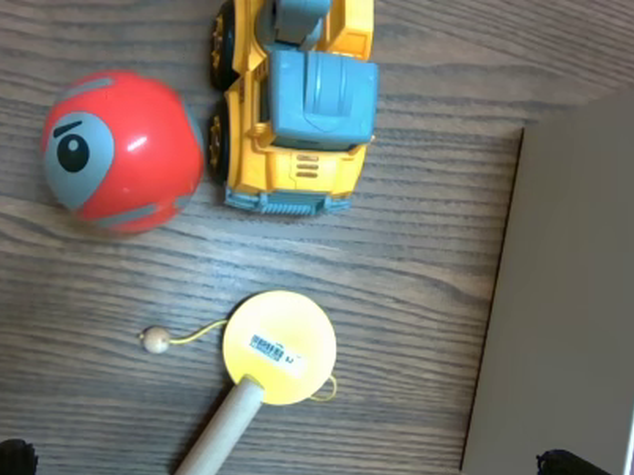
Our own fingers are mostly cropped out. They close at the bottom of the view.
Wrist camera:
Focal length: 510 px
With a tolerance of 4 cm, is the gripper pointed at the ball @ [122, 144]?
no
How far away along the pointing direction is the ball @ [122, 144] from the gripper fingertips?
around 10.0 cm
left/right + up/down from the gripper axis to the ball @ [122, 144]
5.4 cm left, 4.0 cm up
